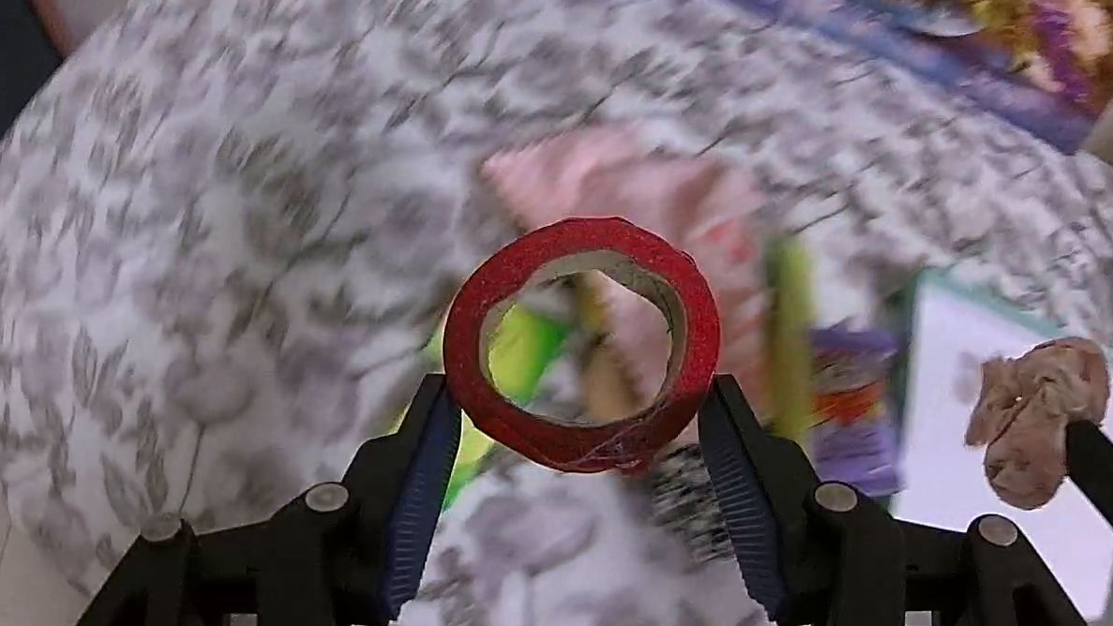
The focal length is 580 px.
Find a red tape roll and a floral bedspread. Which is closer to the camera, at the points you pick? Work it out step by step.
Red tape roll: pixel (621, 250), depth ≈ 12.0 cm
Floral bedspread: pixel (193, 279), depth ≈ 32.3 cm
Comparison: 12.0 < 32.3
Answer: red tape roll
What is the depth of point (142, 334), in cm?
29.9
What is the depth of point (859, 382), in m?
0.283
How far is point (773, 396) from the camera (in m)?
0.276
